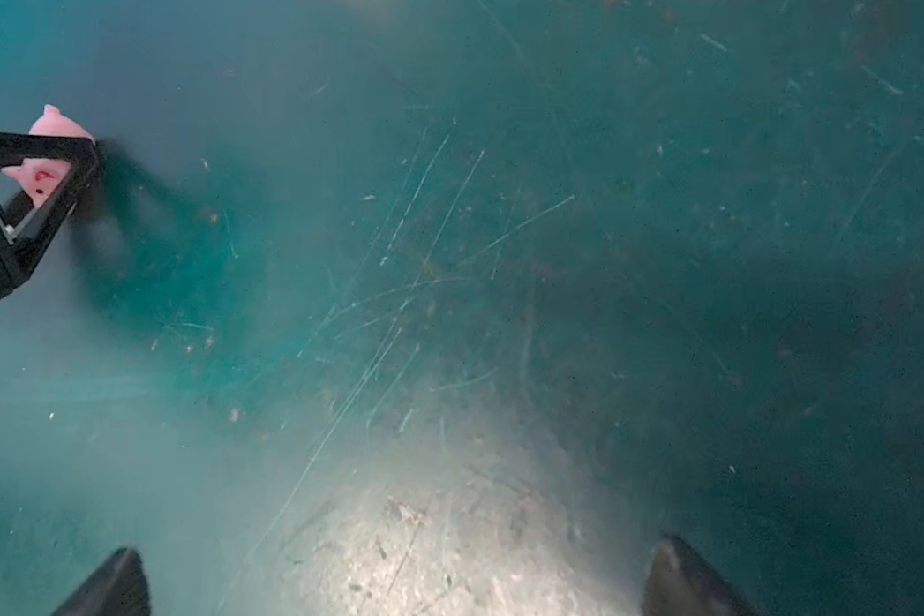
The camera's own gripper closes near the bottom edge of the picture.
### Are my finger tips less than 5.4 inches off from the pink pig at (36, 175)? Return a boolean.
false

